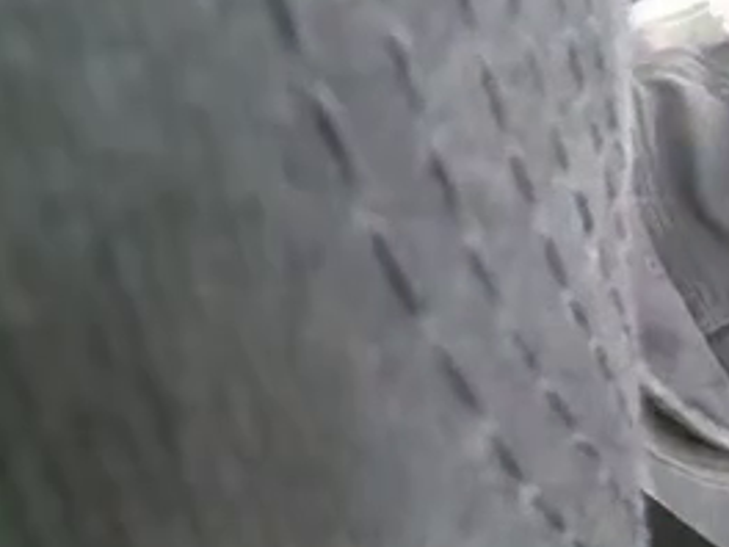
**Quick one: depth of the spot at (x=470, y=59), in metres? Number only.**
0.058

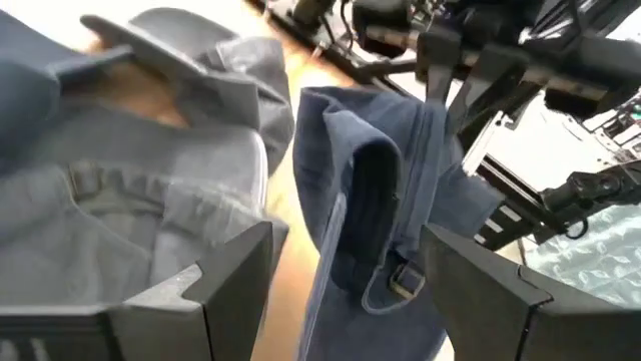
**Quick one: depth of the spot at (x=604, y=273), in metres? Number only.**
2.147

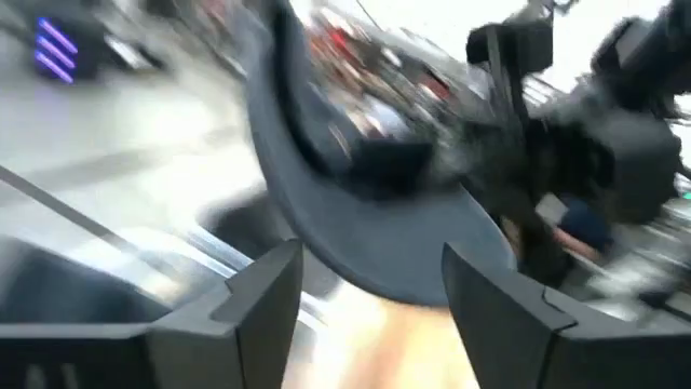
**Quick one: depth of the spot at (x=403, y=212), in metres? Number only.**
0.187

